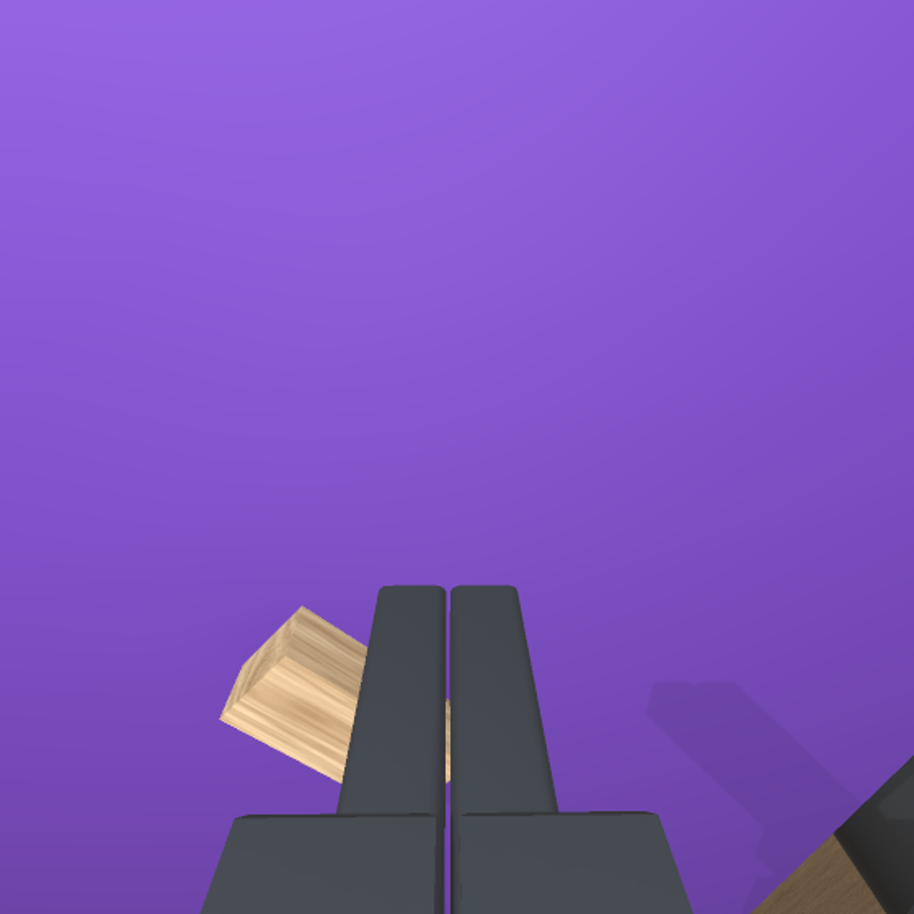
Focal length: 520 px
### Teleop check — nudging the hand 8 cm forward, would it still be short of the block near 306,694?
No

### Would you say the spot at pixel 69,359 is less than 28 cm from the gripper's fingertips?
Yes

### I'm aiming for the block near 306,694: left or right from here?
left

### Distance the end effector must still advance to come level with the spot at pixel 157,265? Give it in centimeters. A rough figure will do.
7

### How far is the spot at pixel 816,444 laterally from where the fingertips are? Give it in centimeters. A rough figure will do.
12 to the right

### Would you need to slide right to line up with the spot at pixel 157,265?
No

